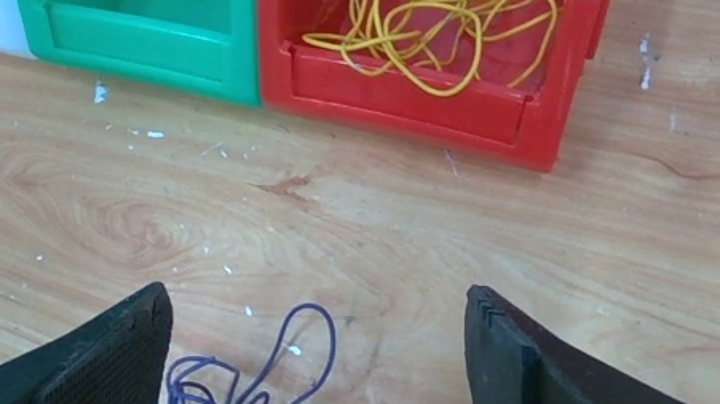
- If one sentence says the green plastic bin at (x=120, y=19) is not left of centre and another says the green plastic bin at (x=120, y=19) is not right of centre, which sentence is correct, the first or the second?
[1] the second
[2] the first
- [1]
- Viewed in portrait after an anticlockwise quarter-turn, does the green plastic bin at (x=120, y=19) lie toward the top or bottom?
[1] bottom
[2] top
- [1]
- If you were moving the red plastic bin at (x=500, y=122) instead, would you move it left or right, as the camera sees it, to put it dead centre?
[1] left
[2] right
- [1]
